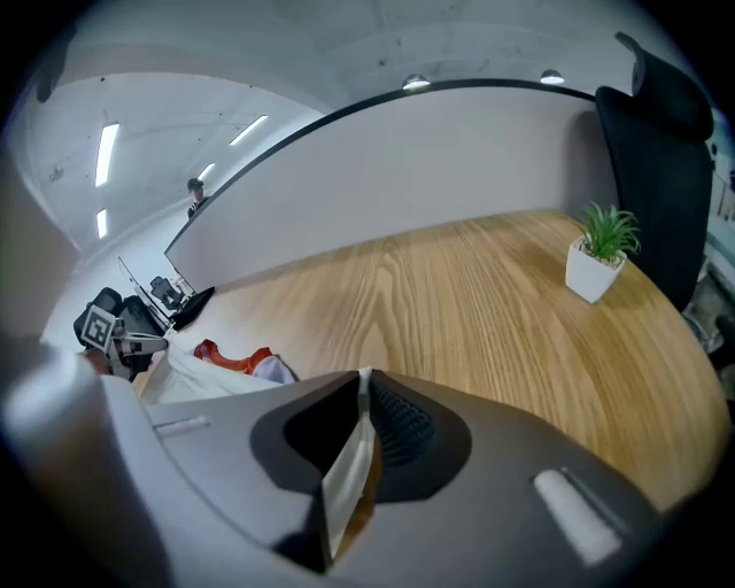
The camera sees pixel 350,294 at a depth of 23.5 cm.
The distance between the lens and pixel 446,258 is 22.7 cm.
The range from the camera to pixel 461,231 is 27.1 cm.
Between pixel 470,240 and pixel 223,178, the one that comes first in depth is pixel 470,240.
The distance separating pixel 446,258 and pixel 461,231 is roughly 8.9 cm.
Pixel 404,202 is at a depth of 30.2 cm.
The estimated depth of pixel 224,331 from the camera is 27.4 cm.
